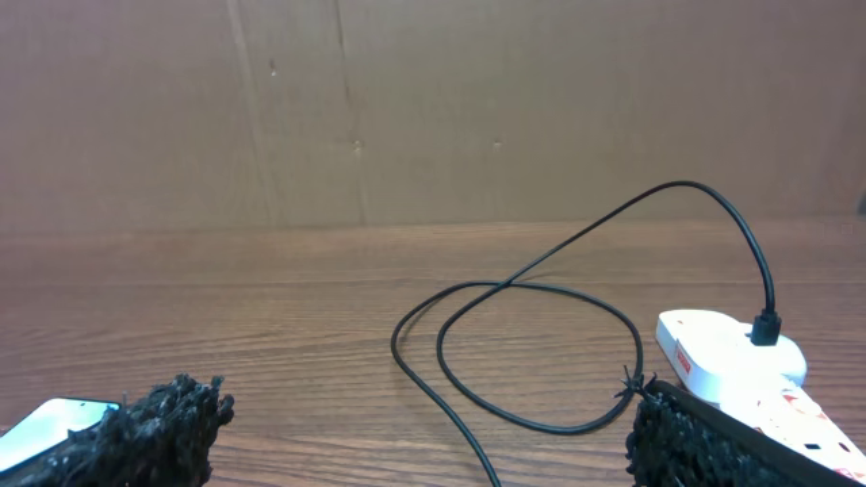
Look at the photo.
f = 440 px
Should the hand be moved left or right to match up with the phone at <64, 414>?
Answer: left
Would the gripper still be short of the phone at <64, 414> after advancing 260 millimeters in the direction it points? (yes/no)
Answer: no
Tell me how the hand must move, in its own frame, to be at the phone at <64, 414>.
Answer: left 286 millimeters, then down 193 millimeters, then forward 179 millimeters
